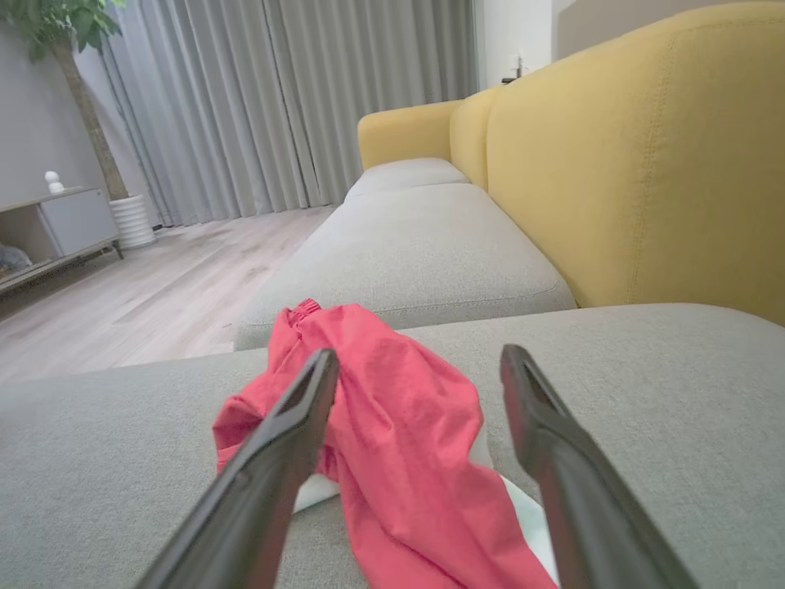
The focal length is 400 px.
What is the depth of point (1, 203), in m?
2.192
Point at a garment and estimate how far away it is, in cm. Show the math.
Location: (405, 424)
Edges: (349, 540), (470, 382)
Apparent span = sqrt((470 - 349)^2 + (540 - 382)^2) = 199 px
Actual span: about 10.8 cm
Depth = focal length * actual span / apparent span = 400 * 10.8 / 199 = 21.7 cm
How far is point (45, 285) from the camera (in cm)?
236.1
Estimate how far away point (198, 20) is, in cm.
295.3
